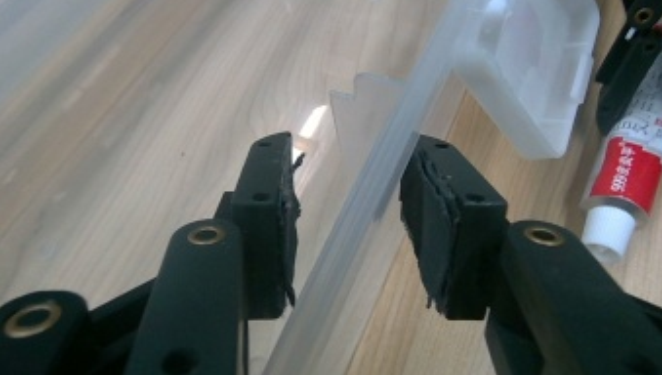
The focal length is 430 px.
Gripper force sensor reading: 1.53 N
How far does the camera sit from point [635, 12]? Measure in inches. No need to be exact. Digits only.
6
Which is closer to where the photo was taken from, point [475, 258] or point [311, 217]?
point [475, 258]
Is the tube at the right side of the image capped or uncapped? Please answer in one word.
Capped
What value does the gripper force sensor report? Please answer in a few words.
1.53 N
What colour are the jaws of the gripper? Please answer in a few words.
They are black.
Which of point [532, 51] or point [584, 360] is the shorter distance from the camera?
point [584, 360]
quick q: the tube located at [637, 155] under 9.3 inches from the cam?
yes
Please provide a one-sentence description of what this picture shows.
The two jaws of a gripper are positioned on either side of the upright edge of a clear plastic object on a wood-grain surface, with a translucent plastic container and a capped tube to the right.
